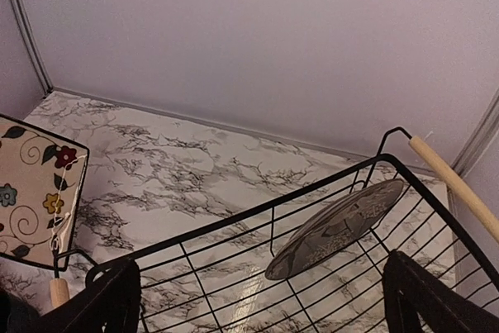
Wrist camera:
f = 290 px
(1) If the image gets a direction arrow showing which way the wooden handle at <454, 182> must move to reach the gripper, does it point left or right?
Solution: Left
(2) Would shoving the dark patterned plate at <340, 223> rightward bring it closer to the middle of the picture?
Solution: No
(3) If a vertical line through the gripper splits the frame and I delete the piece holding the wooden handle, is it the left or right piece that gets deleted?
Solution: Right
